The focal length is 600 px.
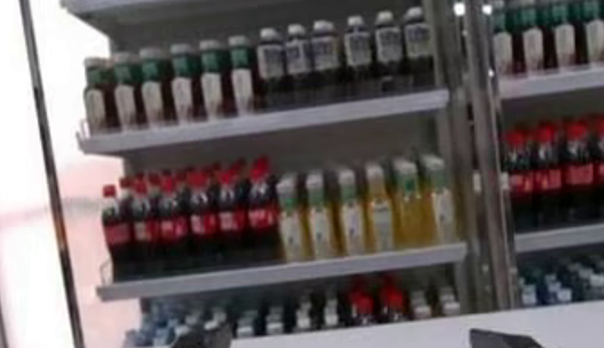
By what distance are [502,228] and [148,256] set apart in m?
0.823

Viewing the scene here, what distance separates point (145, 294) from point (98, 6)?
693mm

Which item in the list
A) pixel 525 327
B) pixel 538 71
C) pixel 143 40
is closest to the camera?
pixel 525 327

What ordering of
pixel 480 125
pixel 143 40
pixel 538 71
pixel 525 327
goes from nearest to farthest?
1. pixel 525 327
2. pixel 480 125
3. pixel 538 71
4. pixel 143 40

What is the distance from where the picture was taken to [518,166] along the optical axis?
1.370 meters

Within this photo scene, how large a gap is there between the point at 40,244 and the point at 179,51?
1.064m

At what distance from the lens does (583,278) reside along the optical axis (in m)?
1.402

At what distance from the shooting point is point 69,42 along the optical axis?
1565mm

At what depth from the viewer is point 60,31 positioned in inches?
60.56

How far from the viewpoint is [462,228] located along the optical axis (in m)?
1.370

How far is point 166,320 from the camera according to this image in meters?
1.595

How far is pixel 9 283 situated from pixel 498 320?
193.7 cm

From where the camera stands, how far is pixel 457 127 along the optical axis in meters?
1.332

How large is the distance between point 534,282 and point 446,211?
0.350 metres

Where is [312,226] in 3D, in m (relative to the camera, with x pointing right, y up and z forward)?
(0.026, -0.124, 1.398)

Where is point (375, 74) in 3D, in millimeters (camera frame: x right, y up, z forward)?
(177, 235, 1425)

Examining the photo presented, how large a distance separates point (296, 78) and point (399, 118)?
1.278ft

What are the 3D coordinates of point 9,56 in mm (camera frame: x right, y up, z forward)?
(-997, 398, 2061)

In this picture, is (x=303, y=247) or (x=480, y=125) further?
(x=303, y=247)

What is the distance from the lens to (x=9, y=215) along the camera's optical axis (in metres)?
2.097

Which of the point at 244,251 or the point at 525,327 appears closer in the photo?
the point at 525,327

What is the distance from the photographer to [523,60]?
54.51 inches

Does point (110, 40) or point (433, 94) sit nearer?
point (433, 94)
